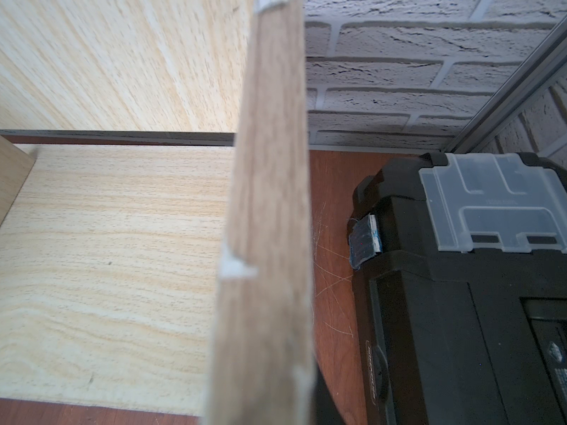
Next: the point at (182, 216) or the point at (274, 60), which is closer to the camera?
the point at (274, 60)
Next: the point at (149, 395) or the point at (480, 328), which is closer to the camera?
the point at (149, 395)
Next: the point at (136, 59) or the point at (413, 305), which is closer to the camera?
the point at (136, 59)
